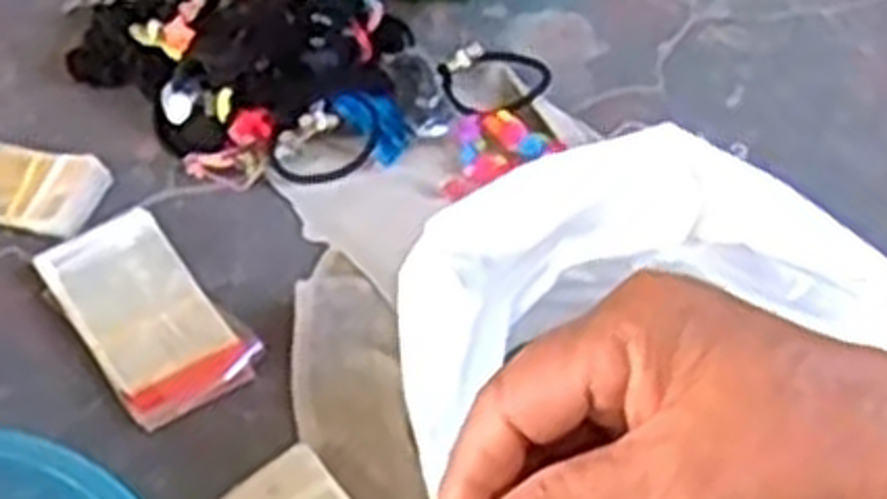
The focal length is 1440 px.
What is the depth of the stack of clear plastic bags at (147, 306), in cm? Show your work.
Opposite edges: (95, 226), (210, 401)
Actual size ≈ 11.1 cm
Size in pixels = √((210 - 95)² + (401 - 226)²) = 209 px
Distance from the camera = focal length × actual size / size in pixels = 1440 × 11.1 / 209 = 76.5 cm
